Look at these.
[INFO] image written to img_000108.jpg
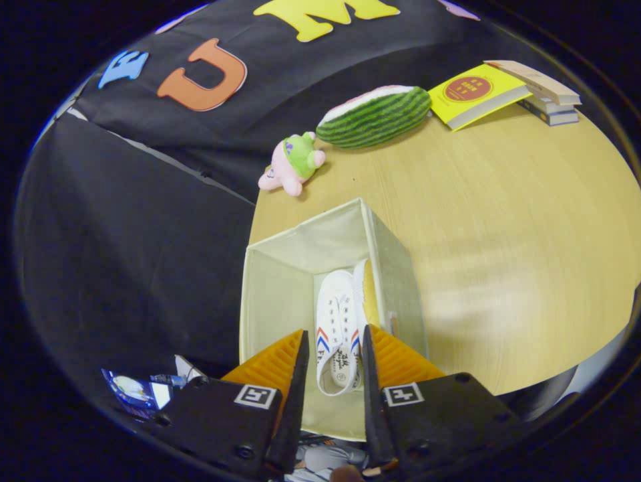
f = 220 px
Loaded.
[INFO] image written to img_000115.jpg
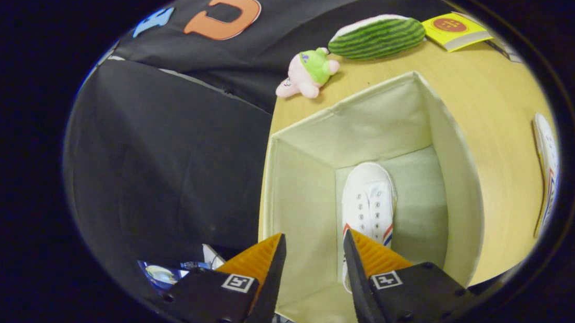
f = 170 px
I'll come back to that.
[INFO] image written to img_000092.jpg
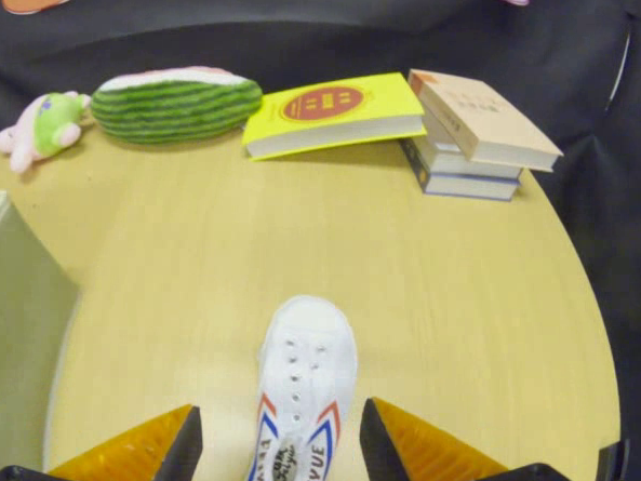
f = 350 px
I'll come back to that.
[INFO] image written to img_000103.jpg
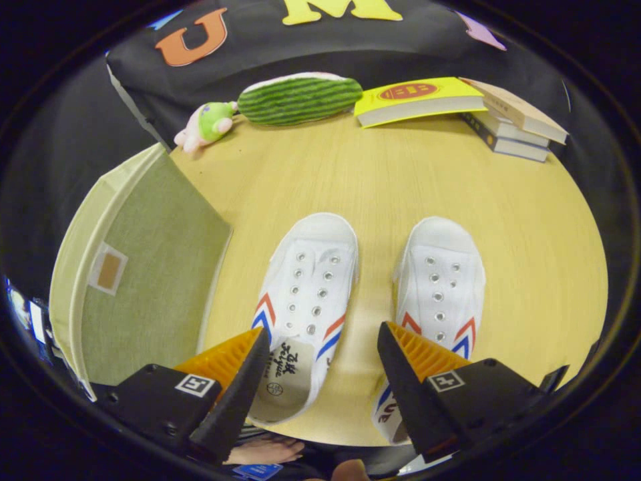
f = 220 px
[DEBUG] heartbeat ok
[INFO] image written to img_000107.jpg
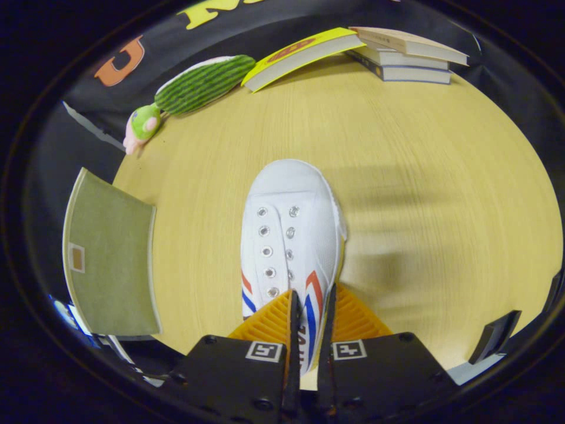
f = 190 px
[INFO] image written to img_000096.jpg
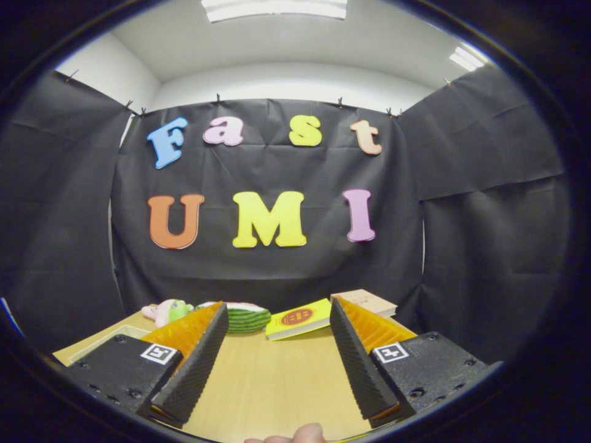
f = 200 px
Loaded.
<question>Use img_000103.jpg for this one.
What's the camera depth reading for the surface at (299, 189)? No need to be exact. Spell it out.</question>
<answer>three hundred seventeen millimetres</answer>
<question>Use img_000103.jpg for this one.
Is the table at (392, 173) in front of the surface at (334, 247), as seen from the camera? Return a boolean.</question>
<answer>false</answer>
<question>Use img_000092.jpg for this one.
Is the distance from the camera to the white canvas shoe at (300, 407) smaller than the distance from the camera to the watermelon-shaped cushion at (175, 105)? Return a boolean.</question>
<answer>true</answer>
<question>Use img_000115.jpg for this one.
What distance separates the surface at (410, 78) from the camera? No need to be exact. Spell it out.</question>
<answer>one hundred four millimetres</answer>
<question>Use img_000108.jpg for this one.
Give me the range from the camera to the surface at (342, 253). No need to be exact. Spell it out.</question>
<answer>three hundred twenty millimetres</answer>
